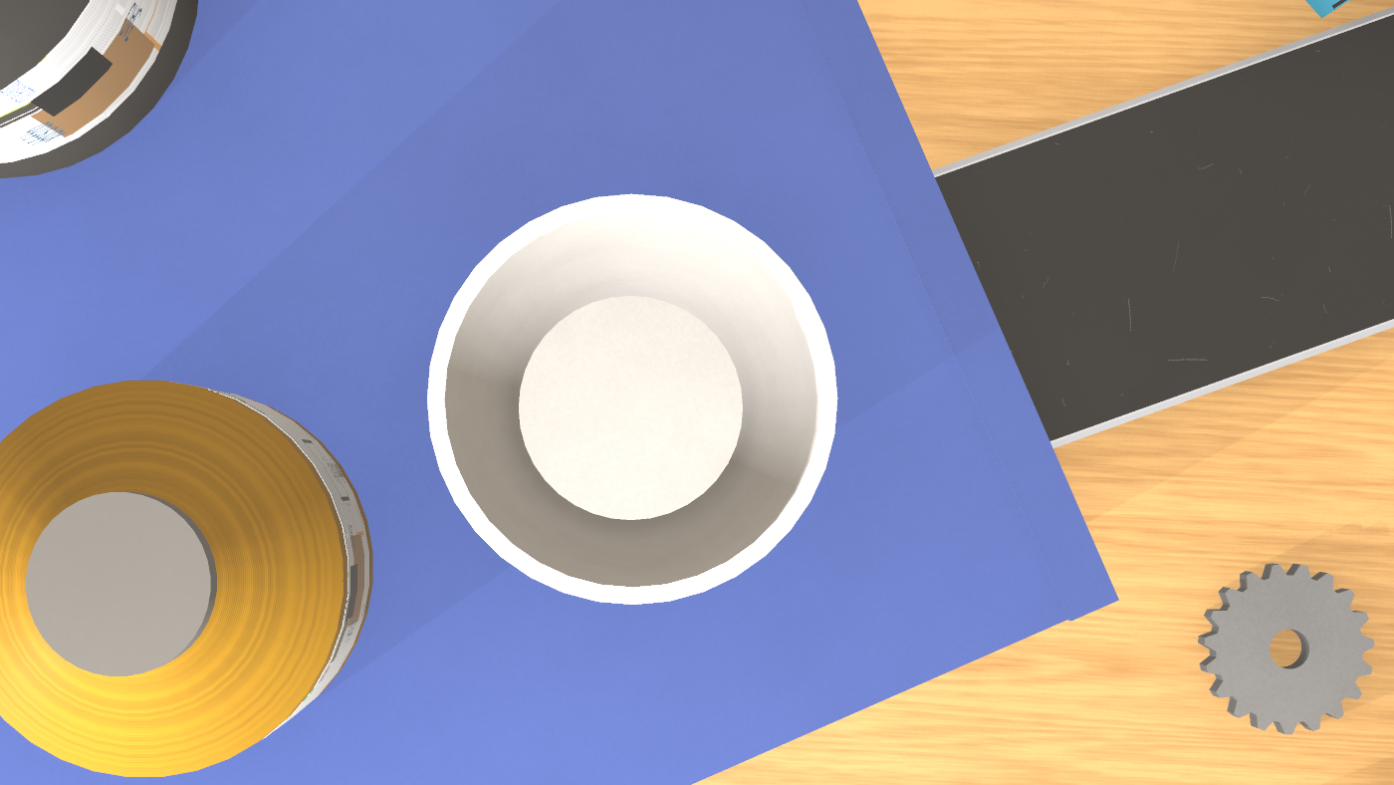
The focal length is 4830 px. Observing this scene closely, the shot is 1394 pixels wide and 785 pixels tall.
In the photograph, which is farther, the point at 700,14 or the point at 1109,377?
the point at 1109,377

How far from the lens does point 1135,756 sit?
1.227m

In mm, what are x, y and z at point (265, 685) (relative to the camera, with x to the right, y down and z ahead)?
(-73, 50, 821)

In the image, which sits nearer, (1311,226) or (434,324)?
(434,324)

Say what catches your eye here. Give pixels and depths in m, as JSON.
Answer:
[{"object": "gear", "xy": [1316, 662], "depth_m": 1.214}, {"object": "cup", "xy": [632, 398], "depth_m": 0.929}]

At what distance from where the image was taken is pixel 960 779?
48.26 inches

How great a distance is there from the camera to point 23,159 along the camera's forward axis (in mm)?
894

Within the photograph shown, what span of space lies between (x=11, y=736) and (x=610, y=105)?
0.550 feet

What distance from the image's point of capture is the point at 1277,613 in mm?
1214

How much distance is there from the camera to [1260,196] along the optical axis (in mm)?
1221

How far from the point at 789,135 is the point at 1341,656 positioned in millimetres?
335

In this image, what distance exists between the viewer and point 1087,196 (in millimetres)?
1221

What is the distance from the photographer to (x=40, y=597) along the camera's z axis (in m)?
0.785

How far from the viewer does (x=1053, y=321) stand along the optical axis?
4.002 feet

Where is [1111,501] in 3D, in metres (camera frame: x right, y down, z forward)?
(0.105, 0.028, 1.228)

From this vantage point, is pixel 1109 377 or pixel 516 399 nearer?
pixel 516 399

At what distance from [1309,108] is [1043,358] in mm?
93

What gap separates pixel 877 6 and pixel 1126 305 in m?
0.099
